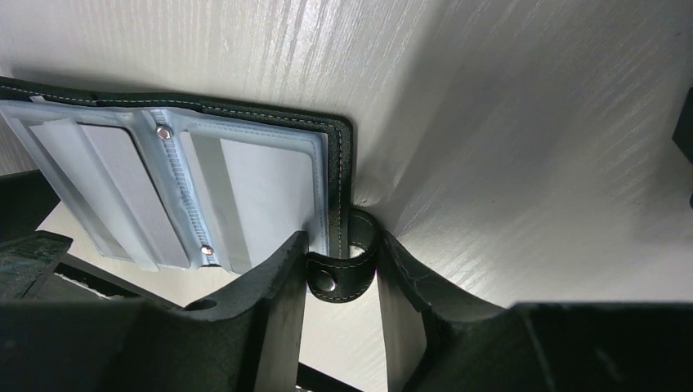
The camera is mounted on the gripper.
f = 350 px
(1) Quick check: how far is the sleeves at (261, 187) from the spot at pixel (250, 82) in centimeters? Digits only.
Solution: 4.0
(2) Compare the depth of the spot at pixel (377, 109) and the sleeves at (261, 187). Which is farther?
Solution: sleeves at (261, 187)
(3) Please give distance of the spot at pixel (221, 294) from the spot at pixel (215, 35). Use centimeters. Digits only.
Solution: 8.3
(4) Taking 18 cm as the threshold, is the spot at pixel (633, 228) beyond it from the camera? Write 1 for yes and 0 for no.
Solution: 0
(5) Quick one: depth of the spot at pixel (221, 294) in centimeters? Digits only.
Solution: 8.3
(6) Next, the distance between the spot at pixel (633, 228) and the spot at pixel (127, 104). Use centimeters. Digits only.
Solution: 18.5
